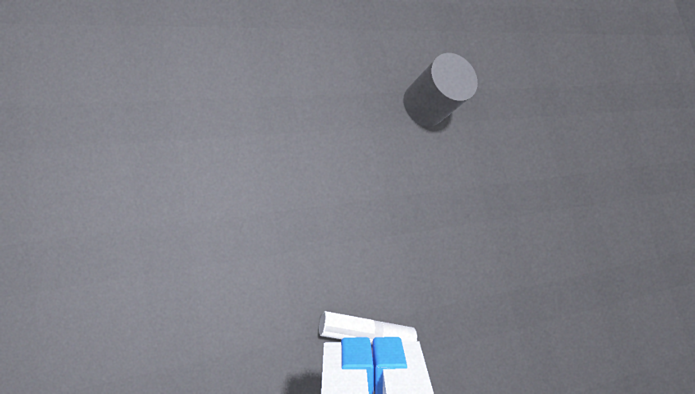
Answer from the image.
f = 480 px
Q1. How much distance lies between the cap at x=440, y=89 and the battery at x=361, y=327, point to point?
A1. 11.8 cm

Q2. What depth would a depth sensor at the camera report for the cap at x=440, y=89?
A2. 23.4 cm

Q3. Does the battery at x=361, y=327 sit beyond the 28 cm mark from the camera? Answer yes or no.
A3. no

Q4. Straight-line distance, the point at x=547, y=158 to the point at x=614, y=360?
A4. 11.8 cm

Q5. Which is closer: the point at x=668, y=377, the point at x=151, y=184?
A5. the point at x=151, y=184

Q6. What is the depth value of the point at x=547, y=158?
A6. 28.7 cm

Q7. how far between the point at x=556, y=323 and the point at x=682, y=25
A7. 26.9 cm

